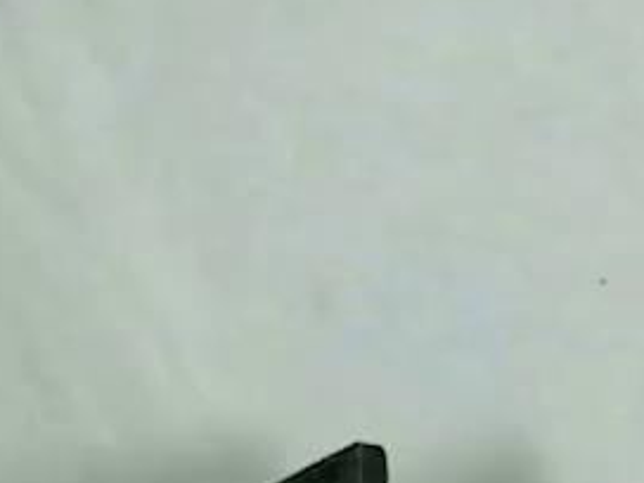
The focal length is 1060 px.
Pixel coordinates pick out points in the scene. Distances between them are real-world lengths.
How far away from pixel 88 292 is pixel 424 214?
4.6cm

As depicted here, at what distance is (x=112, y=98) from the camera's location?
0.500 ft

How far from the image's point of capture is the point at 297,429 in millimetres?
142

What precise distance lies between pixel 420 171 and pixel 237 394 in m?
0.04

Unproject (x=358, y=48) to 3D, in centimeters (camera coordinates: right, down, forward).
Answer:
(0.5, -2.7, 15.4)

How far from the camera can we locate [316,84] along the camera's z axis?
6.01 inches

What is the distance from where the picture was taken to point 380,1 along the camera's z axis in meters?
0.16

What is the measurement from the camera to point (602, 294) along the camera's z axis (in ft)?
0.48

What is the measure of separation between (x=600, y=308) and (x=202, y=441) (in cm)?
5.7

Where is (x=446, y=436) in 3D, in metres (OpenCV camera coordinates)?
(0.017, 0.026, 0.141)

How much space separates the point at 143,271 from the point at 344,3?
0.05 meters

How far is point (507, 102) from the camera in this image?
0.15 m

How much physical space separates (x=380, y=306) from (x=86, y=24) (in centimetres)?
5.6

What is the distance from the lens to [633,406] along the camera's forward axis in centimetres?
14.2

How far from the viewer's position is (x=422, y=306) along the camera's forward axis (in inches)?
5.72

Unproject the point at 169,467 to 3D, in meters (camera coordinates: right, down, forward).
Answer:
(-0.020, 0.030, 0.141)

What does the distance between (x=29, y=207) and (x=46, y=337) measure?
0.058ft

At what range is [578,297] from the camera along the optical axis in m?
0.15
